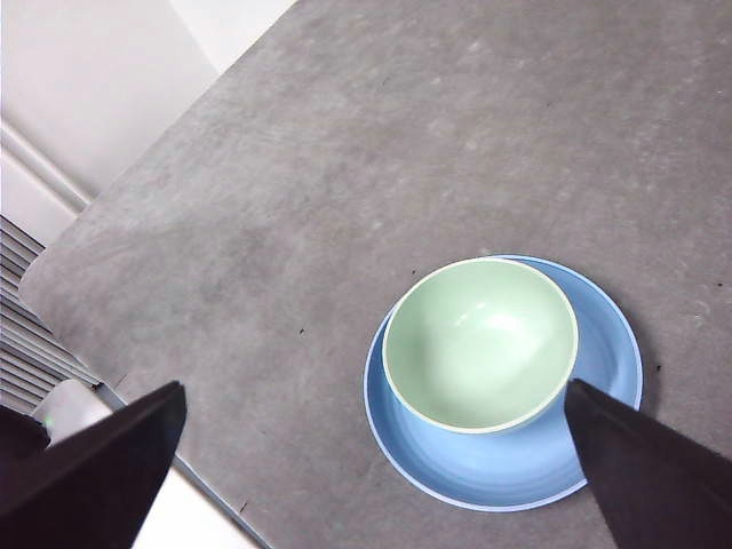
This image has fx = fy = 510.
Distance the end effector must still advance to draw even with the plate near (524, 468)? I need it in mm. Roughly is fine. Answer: 176 millimetres.
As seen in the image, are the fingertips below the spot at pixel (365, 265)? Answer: Yes.
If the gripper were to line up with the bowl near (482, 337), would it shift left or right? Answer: Right.
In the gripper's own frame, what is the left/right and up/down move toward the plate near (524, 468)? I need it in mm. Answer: Right by 101 millimetres / down by 179 millimetres.
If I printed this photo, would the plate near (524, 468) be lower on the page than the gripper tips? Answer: Yes.
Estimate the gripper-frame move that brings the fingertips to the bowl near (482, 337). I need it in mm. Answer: Right by 86 millimetres / down by 128 millimetres / forward by 265 millimetres.
